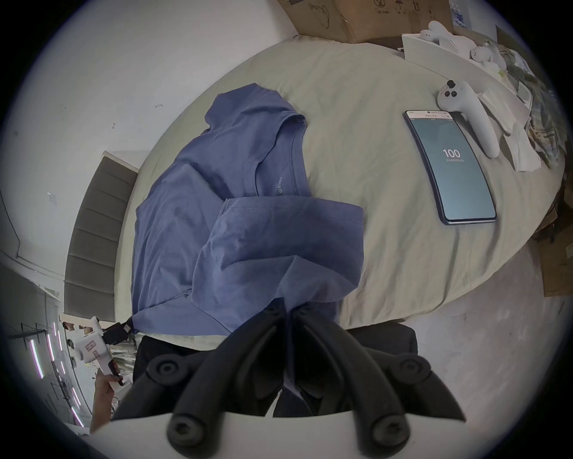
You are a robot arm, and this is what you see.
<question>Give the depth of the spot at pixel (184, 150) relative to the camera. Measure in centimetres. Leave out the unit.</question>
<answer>36.7</answer>
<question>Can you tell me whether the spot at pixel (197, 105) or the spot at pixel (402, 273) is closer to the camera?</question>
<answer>spot at pixel (402, 273)</answer>
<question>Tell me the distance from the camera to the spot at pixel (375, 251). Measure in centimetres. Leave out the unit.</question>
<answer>13.9</answer>
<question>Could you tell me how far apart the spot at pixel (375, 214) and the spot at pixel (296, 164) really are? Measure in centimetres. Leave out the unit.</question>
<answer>11.2</answer>
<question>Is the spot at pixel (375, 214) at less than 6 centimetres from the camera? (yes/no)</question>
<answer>No.</answer>
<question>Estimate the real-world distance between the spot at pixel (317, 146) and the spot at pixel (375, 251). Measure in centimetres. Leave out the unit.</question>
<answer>14.6</answer>
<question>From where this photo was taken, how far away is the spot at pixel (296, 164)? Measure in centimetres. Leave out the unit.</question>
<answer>20.1</answer>
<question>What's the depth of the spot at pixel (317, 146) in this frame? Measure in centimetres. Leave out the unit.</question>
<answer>19.9</answer>
